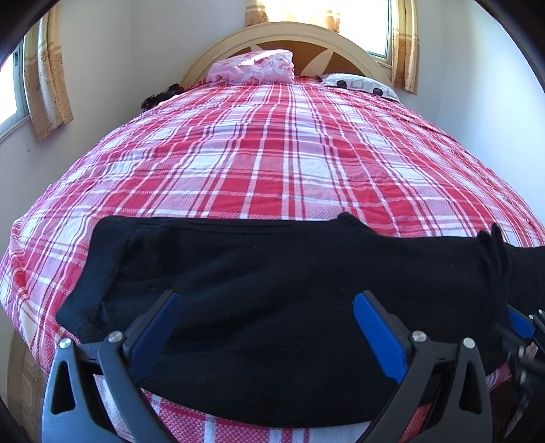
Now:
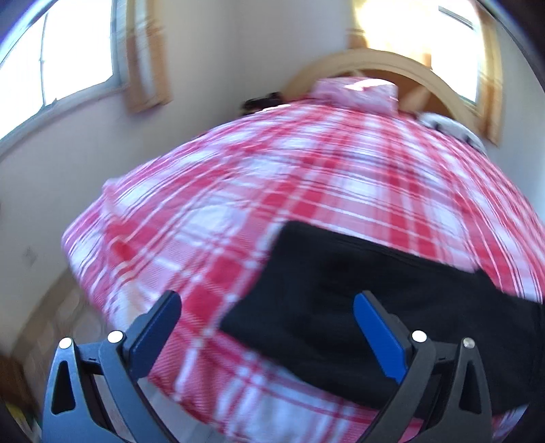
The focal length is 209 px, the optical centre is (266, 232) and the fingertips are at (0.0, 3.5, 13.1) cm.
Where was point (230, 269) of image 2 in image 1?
[75, 272]
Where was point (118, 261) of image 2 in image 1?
[18, 287]
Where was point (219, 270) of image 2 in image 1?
[69, 276]
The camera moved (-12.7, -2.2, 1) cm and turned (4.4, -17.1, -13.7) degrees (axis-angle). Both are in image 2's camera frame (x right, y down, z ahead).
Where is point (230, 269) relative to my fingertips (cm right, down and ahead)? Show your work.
Match in image 1: (75, 272)
Lens distortion: too large to triangulate
Depth by eye ≈ 19.7 cm
Right of the camera = (x − centre x) × depth / focal length = (230 − 266) × 19.7 / 209 = -3.4 cm
Down from the camera = (y − centre y) × depth / focal length = (269 − 232) × 19.7 / 209 = 3.5 cm
Offset = (right, down, depth) − fingertips = (-3.4, 3.5, 19.7) − (0.0, 3.5, 13.1) = (-3.4, 0.0, 6.6) cm
Between the fingers? no
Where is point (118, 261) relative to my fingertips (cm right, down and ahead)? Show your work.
Match in image 1: (18, 287)
Lens distortion: too large to triangulate
Depth by eye ≈ 18.9 cm
Right of the camera ≈ -16.5 cm
Down from the camera ≈ 3.2 cm
Offset = (right, down, depth) − fingertips = (-16.5, 3.2, 18.9) − (0.0, 3.5, 13.1) = (-16.5, -0.3, 5.8) cm
Between the fingers? no
